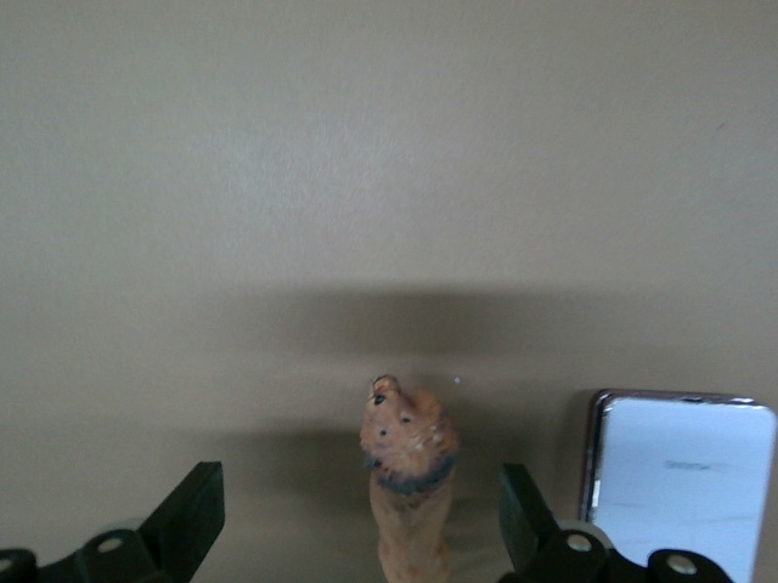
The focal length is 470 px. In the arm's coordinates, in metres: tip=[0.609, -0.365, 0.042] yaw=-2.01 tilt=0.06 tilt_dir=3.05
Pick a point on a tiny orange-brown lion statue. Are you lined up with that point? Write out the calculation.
Tiny orange-brown lion statue: at (409, 437)
Where the gripper would land: (367, 416)
Error right in the picture ~ 0.015 m
Error up in the picture ~ 0.019 m (as if seen from straight overhead; perspective puts the point's pixel below the landing spot)
Picture right, in the arm's axes = (cos(yaw), sin(yaw)) = (cos(-2.01), sin(-2.01)) = (-0.425, -0.905)
Picture up, in the arm's axes = (-sin(yaw), cos(yaw)) = (0.905, -0.425)
Move = error right * picture right + error up * picture up = 0.015 * (-0.425, -0.905) + 0.019 * (0.905, -0.425) = (0.011, -0.022) m
Target = tip + move = (0.609, -0.365) + (0.011, -0.022) = (0.620, -0.387) m
Length of the move = sqrt(0.011**2 + (-0.022)**2) = 0.025 m
Lined up (within 0.02 m)? 0.025 >= 0.02, so no
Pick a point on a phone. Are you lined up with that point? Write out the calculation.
Phone: at (676, 464)
Where the gripper would land: (367, 416)
Error right in the picture ~ 0.139 m
Error up in the picture ~ -0.024 m
Picture right, in the arm's axes = (cos(yaw), sin(yaw)) = (cos(-2.01), sin(-2.01)) = (-0.425, -0.905)
Picture up, in the arm's axes = (-sin(yaw), cos(yaw)) = (0.905, -0.425)
Move = error right * picture right + error up * picture up = 0.139 * (-0.425, -0.905) + (-0.024) * (0.905, -0.425) = (-0.081, -0.116) m
Target = tip + move = (0.609, -0.365) + (-0.081, -0.116) = (0.528, -0.481) m
Length of the move = sqrt((-0.081)**2 + (-0.116)**2) = 0.141 m
Lined up (within 0.02 m)? 0.141 >= 0.02, so no
